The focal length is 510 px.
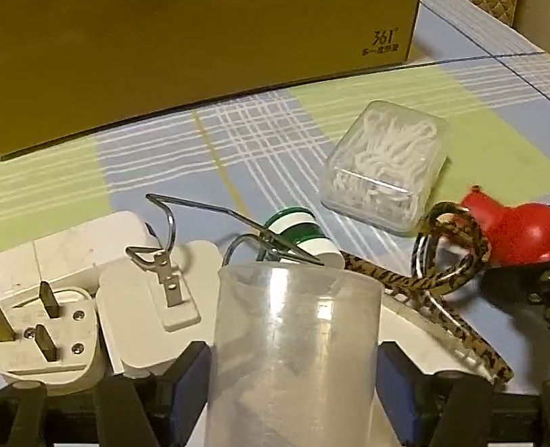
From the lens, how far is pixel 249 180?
0.301 meters

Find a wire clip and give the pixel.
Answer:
[172,232]

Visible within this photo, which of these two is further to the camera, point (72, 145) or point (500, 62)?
point (500, 62)

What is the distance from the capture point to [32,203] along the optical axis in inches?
11.05

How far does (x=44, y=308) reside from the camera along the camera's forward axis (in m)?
0.196

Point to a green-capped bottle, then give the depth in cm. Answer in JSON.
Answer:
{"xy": [301, 232], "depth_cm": 23.1}

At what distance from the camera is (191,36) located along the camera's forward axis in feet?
1.015

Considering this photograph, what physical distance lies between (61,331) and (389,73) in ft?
1.067

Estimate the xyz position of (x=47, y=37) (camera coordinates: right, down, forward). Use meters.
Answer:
(-0.137, -0.111, 0.265)

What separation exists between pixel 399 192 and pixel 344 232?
1.47 inches

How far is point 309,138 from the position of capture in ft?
1.094

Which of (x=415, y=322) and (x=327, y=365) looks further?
(x=415, y=322)

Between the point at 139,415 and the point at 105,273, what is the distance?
13.6cm

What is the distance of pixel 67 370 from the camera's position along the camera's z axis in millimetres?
187

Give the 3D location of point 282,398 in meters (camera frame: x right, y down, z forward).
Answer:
(0.002, 0.045, 0.126)

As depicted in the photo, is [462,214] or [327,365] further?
[462,214]

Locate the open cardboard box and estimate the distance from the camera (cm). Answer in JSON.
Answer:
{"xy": [187, 23], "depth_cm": 30.2}

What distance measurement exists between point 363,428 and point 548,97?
15.24 inches

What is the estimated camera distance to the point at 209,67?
33.3 cm

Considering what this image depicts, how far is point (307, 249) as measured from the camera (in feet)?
0.732
